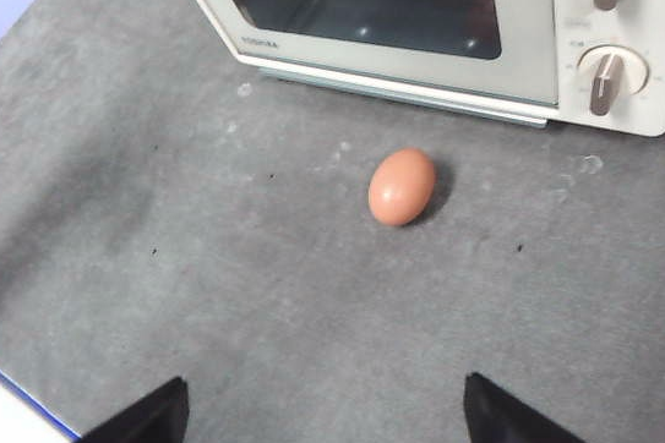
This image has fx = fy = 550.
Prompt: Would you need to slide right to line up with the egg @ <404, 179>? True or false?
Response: true

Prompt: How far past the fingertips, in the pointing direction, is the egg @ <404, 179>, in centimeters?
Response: 26 cm along the approach axis.

